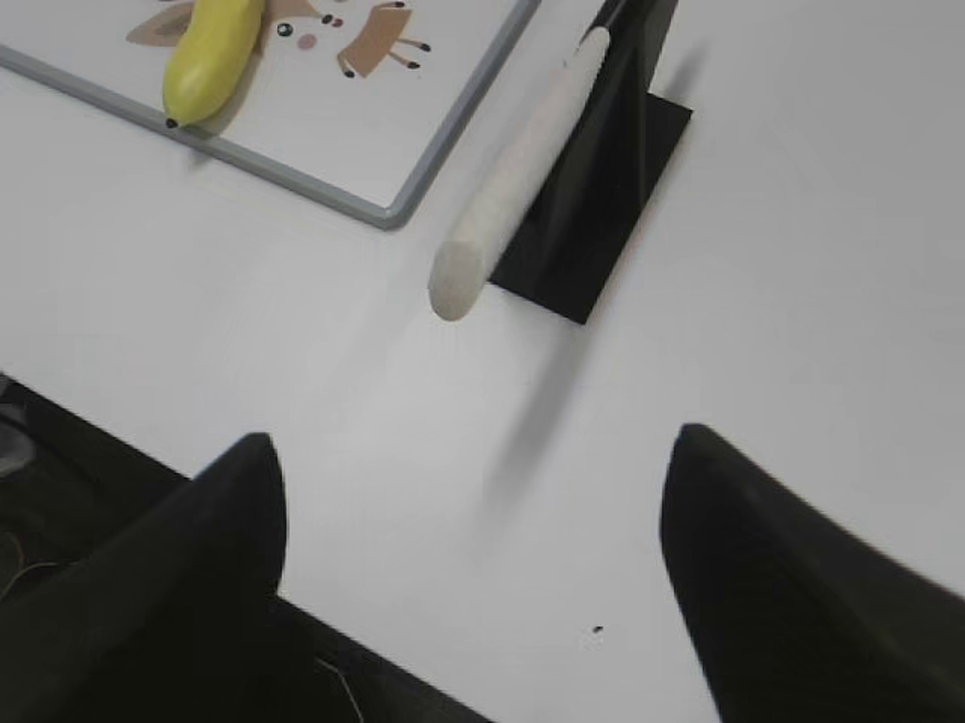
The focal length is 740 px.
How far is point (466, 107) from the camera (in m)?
0.436
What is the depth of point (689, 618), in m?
0.111
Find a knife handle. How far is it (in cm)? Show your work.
Position in the image: (519, 175)
Edges: (497, 158), (542, 185)
Size in the image = √((542 − 497)² + (185 − 158)²) = 52 px
True size ≈ 1.8 cm
Depth = focal length × true size / size in the image = 740 × 1.8 / 52 = 25.6 cm
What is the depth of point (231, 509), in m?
0.096
